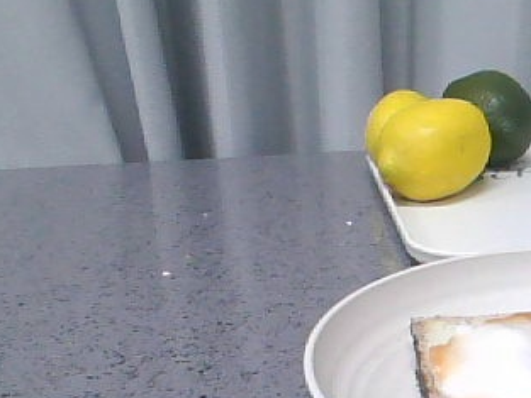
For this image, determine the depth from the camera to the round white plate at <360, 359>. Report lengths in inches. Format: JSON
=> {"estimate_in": 12.5}
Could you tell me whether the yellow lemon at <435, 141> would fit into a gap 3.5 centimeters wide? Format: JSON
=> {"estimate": false}
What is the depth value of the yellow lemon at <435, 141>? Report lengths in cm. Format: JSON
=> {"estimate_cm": 51.4}
